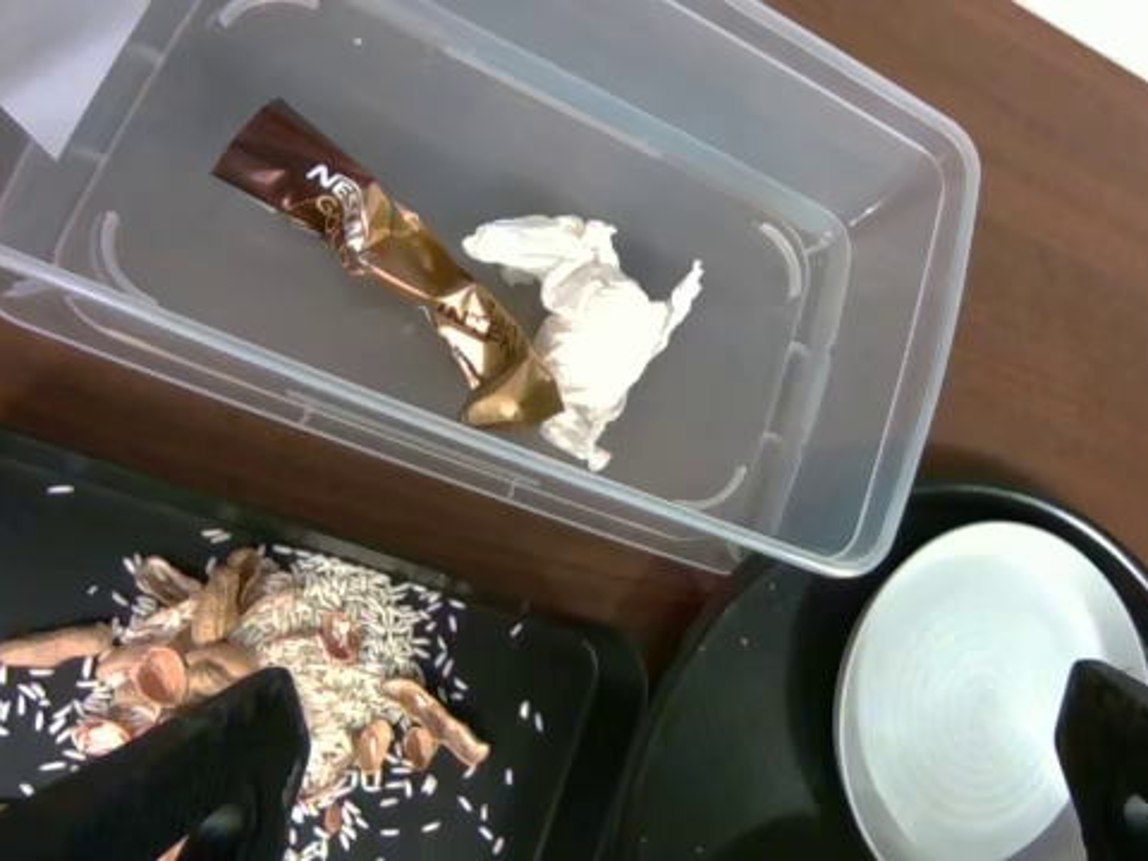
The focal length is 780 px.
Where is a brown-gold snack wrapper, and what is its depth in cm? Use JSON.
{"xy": [285, 166], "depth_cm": 27.5}
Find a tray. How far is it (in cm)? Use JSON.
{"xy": [25, 546], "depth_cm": 26.6}
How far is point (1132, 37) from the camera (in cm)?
47.9
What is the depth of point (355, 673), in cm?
29.4
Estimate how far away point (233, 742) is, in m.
0.081
